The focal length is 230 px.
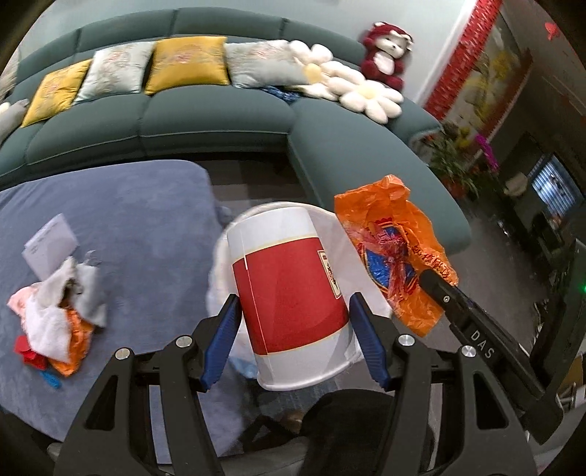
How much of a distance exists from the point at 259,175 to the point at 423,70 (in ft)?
4.931

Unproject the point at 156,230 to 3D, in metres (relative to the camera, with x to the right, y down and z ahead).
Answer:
(-0.245, -0.011, 0.348)

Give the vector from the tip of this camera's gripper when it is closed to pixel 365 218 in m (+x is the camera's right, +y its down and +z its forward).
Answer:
(0.067, -0.052, 0.070)

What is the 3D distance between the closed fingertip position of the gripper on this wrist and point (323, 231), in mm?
263

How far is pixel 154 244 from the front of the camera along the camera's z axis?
0.332m

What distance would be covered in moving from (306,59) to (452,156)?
1302mm

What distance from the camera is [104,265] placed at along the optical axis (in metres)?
0.276

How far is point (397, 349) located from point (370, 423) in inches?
9.72

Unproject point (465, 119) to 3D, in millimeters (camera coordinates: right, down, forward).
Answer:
(1704, -1162, 1518)

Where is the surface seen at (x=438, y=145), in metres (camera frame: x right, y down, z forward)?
(1.157, -0.730, 1.419)

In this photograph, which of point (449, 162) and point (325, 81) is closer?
point (325, 81)

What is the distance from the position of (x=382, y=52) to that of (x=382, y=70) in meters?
0.173

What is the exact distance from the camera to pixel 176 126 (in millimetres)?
754

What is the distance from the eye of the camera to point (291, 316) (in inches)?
3.82

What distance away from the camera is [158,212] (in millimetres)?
372

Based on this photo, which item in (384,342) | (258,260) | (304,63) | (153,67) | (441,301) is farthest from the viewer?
(304,63)

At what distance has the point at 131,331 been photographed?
0.238 meters

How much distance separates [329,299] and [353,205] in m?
0.119

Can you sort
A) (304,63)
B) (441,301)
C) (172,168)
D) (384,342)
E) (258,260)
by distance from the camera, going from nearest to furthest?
(384,342) < (258,260) < (441,301) < (172,168) < (304,63)

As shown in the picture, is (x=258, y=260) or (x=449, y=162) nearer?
(x=258, y=260)

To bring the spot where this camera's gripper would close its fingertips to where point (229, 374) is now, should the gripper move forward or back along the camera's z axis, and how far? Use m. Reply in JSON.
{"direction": "forward", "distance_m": 0.122}

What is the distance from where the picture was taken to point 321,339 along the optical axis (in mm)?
95

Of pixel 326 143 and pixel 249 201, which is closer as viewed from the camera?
pixel 326 143

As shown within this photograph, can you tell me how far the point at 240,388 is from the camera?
246 millimetres

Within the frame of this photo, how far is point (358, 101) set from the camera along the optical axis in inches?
45.09

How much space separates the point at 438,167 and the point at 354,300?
1.833 metres

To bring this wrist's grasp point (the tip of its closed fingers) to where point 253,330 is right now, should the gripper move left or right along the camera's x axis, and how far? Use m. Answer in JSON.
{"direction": "left", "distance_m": 0.019}
